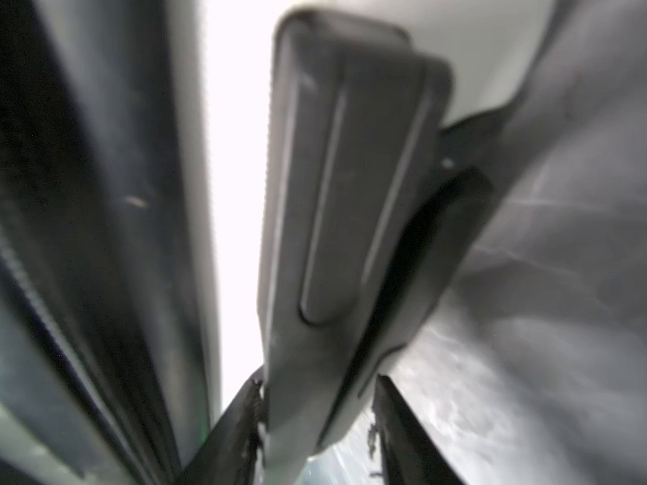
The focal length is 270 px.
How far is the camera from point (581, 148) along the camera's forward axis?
0.234 ft

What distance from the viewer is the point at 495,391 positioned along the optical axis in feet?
0.315

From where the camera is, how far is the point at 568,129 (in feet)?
0.241

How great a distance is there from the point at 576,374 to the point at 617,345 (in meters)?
0.013

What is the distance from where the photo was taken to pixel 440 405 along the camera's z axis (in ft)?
0.387

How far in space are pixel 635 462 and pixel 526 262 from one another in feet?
0.155

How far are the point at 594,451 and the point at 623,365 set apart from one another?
0.077 ft

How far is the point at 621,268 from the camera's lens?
6.6cm

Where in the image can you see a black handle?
(339, 189)

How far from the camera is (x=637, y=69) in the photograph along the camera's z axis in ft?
0.201

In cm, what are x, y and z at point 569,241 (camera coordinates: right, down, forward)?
(6.6, 0.0, 7.5)

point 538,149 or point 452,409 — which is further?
point 452,409

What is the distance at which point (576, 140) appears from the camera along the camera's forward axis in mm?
72

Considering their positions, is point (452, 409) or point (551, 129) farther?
point (452, 409)

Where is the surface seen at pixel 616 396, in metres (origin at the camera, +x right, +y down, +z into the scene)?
(0.070, 0.035, 0.068)

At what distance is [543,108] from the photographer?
79mm

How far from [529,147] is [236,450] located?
113 mm
